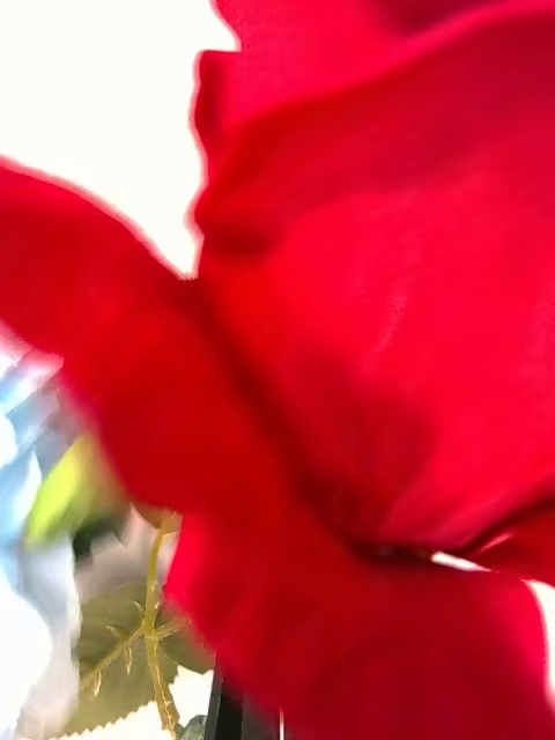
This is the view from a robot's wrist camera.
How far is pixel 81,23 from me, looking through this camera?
98 millimetres
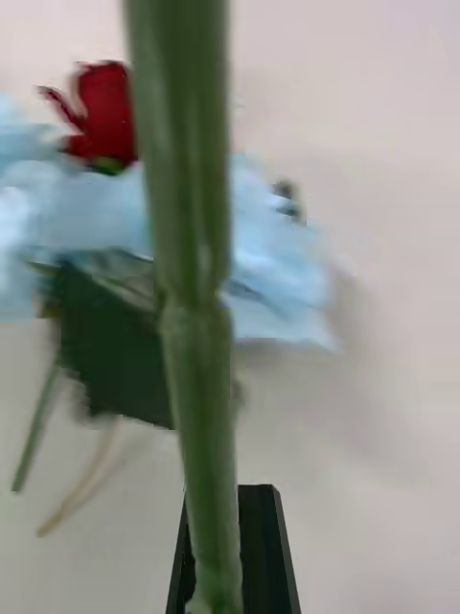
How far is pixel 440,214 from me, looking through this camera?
196 millimetres
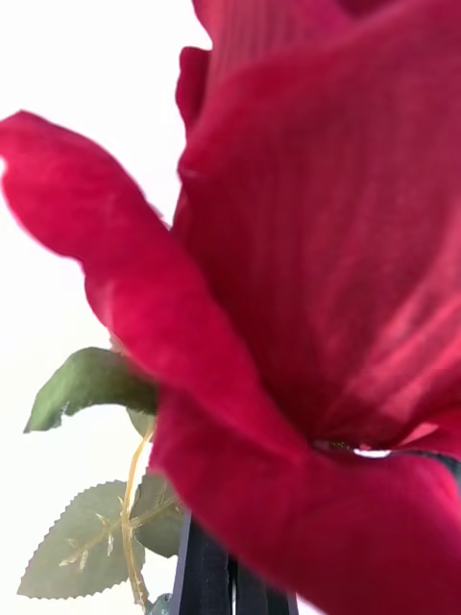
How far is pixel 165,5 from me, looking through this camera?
250 millimetres
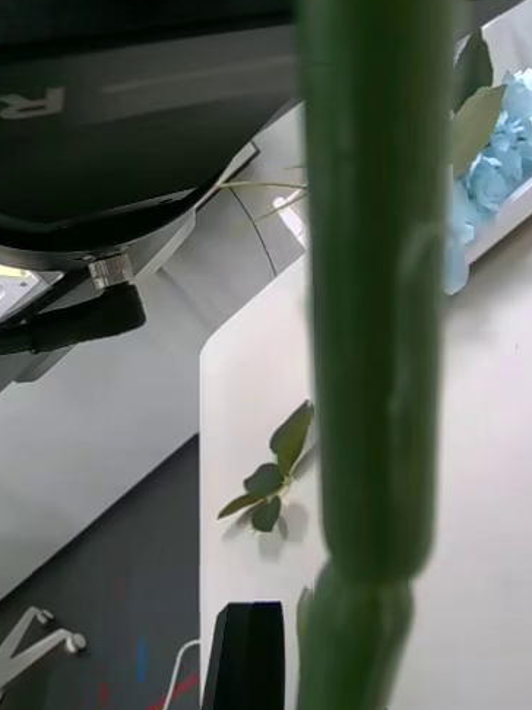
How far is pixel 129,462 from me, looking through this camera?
2759 millimetres
